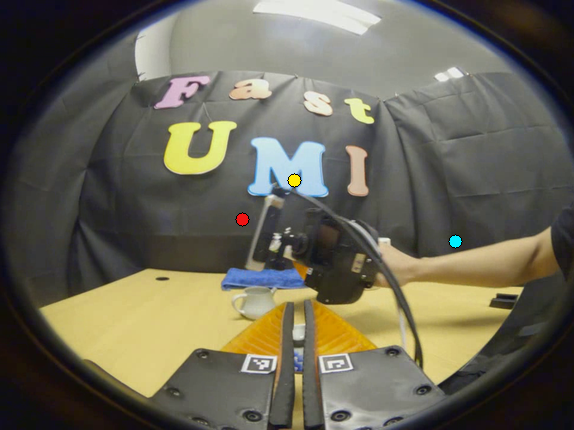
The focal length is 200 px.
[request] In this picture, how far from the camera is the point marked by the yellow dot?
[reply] 901 millimetres
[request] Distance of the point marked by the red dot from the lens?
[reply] 825 millimetres
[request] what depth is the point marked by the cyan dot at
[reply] 656 millimetres
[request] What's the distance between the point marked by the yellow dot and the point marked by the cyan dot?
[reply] 891 millimetres
